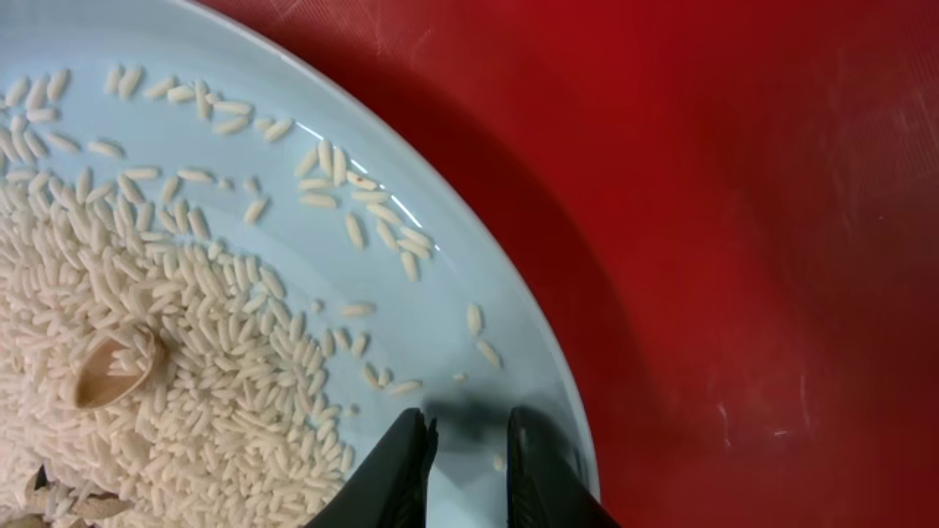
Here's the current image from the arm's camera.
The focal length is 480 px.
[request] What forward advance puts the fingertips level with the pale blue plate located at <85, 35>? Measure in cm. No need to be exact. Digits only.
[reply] 2
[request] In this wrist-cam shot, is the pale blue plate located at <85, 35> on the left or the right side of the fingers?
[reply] left
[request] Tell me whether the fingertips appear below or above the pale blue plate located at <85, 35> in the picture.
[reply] below
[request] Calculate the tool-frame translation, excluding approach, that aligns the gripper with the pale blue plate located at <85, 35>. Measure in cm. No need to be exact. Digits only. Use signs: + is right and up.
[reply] -7, 7
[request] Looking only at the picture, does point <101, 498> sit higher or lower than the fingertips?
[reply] lower
